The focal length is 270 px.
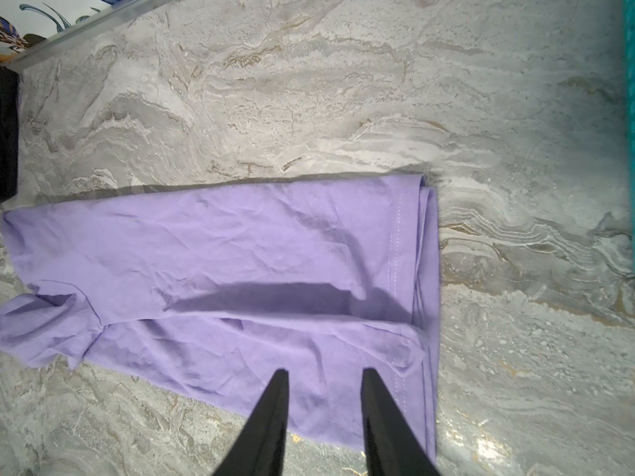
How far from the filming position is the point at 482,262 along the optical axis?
198 millimetres

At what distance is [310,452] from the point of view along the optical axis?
0.837 ft

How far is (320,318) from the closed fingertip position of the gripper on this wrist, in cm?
14.9

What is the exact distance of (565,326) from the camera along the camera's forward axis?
177 mm

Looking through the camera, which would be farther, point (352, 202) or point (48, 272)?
point (48, 272)

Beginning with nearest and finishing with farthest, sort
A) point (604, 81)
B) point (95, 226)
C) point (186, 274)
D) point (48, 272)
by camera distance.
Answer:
point (604, 81), point (186, 274), point (95, 226), point (48, 272)

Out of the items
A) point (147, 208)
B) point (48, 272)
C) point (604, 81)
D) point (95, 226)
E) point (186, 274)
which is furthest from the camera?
point (48, 272)

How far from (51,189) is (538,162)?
64.3 centimetres

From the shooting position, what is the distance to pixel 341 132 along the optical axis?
0.808 ft

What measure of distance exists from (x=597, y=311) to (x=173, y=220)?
1.312 feet

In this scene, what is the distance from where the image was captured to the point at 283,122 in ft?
0.894

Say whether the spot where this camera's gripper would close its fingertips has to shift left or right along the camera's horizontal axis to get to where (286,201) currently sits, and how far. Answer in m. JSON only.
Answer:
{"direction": "left", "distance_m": 0.034}

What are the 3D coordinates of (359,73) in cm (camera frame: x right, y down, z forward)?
(3.9, -14.0, 23.9)

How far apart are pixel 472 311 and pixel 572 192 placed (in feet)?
0.337

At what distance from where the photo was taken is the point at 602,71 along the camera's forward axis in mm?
169

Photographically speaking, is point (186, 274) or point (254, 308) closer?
point (254, 308)

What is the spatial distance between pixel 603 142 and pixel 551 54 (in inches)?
2.66

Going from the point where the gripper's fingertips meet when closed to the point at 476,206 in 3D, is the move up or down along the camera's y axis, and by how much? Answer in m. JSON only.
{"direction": "up", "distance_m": 0.071}

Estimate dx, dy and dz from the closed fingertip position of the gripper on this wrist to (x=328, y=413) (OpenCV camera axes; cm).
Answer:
(0.6, 10.1, 15.2)

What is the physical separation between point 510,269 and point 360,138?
0.156m

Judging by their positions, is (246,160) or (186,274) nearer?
(246,160)

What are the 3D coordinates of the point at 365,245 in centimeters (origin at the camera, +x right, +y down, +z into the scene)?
(4.3, 0.6, 23.3)

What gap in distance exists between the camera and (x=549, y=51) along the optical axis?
0.593 ft

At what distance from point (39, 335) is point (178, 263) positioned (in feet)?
0.884

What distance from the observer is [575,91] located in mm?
175

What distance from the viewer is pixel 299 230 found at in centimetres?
25.3

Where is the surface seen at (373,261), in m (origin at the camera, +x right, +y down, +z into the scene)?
(0.049, 0.019, 0.231)
